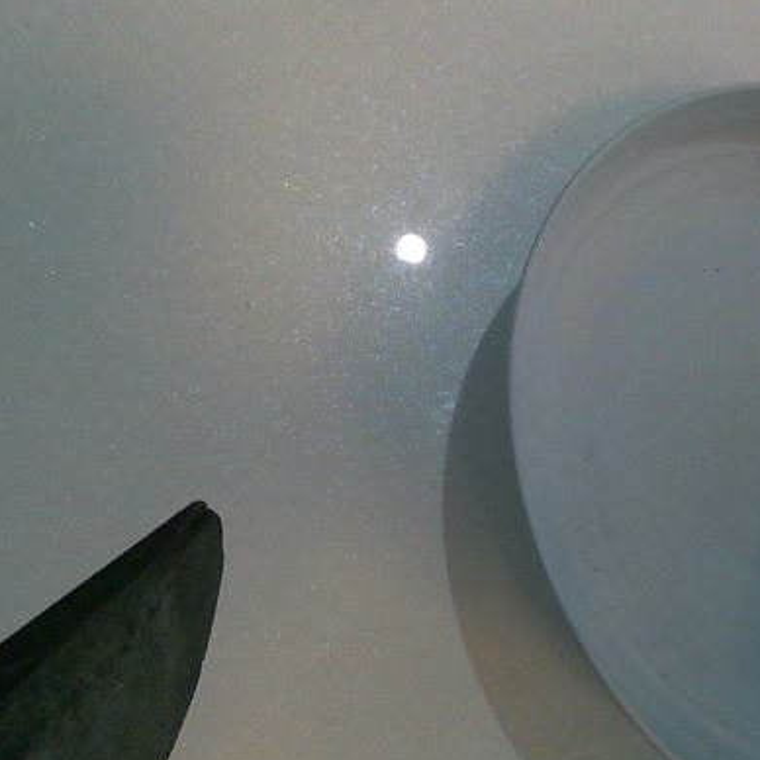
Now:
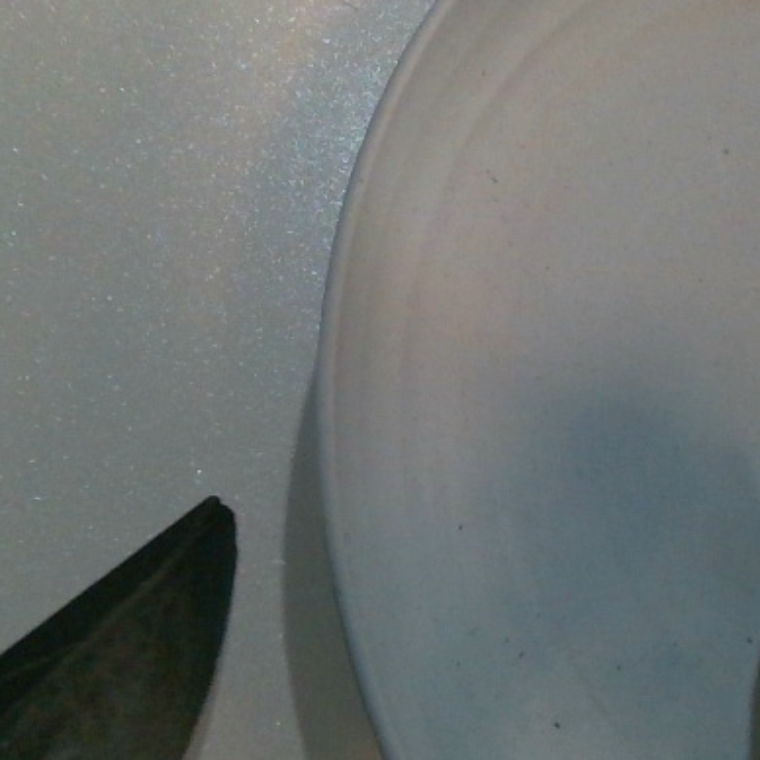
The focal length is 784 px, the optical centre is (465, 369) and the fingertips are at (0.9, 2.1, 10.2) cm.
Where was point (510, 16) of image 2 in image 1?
[602, 184]
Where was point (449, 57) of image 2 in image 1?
[576, 198]
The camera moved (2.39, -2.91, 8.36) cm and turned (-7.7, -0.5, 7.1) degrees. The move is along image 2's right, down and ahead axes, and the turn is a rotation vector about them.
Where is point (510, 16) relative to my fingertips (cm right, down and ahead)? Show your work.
Same point in image 1: (602, 184)
Lens distortion: small
Without the rotation = (602, 184) rotated by (7.7, 0.5, -7.1) degrees = (583, 51)
Shift in x = 583 - 510 = 73 px
Pixels from centre = 583 - 465 = 118 px
Depth = (focal length · move right - pixels from centre · move ahead) / shift = (784 · 2.39 - 118 · 8.36) / 73 = (1873.76 - 986.48) / 73 = 887.28 / 73 = 12.2 cm
Right of the camera = (x - centre x) · depth / focal length = (510 - 465) · 12.2 / 784 = 0.7 cm
Down from the camera = (y - centre y) · depth / focal length = (16 - 369) · 12.2 / 784 = -5.5 cm
From the fingertips = (right, down, depth) - fingertips = (0.7, -5.5, 12.2) - (0.9, 2.1, 10.2) = (-0.2, -7.6, 2.0) cm
Between the fingers? no
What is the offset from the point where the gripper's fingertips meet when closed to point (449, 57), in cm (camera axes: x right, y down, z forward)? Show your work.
Same point in image 1: (576, 198)
Lens distortion: small
Without the rotation = (576, 198) rotated by (7.7, 0.5, -7.1) degrees = (558, 70)
Shift in x = 558 - 449 = 109 px
Pixels from centre = 558 - 465 = 93 px
Depth = (focal length · move right - pixels from centre · move ahead) / shift = (784 · 2.39 - 93 · 8.36) / 109 = (1873.76 - 777.48) / 109 = 1096.28 / 109 = 10.1 cm
Right of the camera = (x - centre x) · depth / focal length = (449 - 465) · 10.1 / 784 = -0.2 cm
Down from the camera = (y - centre y) · depth / focal length = (57 - 369) · 10.1 / 784 = -4.0 cm
From the fingertips = (right, down, depth) - fingertips = (-0.2, -4.0, 10.1) - (0.9, 2.1, 10.2) = (-1.1, -6.1, -0.1) cm
Between the fingers? no
